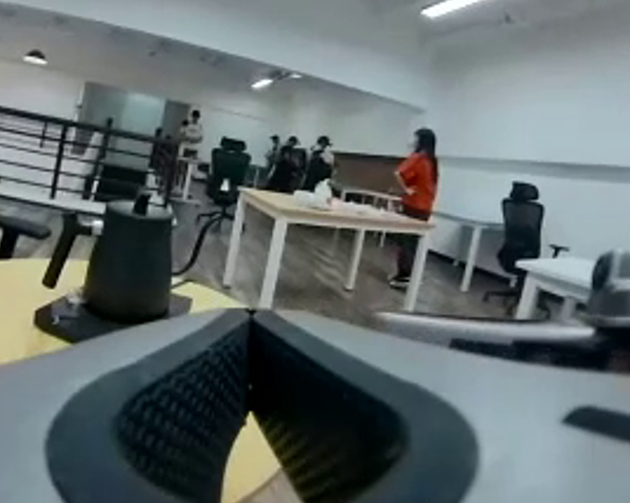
Need depth of pixel (504, 278) from the camera. A rough figure will do.
14 ft.
Tell me how far it is between the kettle at (128, 262) and pixel (504, 278). A rough figure will do.
16 ft.
Is pixel (130, 215) farther from the camera than pixel (59, 15)? Write 1 for yes and 0 for no.
0
From the camera, how far is pixel (445, 276)? A rough figure will do.
14 ft.
I want to know how far pixel (259, 55) is from the camera. A rough figure will do.
12 ft.
Along the viewing direction, how far away is pixel (276, 292)? A rough figure will do.
9 ft.
Straight-line distance, pixel (445, 276) to pixel (276, 292)? A rough figure will do.
8 ft.
